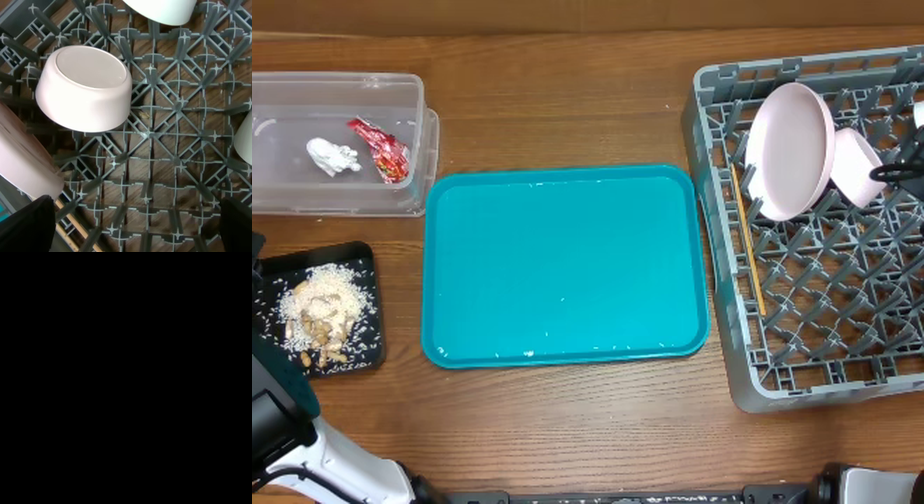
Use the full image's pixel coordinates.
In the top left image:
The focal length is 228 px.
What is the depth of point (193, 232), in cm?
33.1
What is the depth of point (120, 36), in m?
0.263
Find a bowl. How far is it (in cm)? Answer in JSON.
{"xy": [86, 87], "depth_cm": 23.1}
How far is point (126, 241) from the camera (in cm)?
34.4
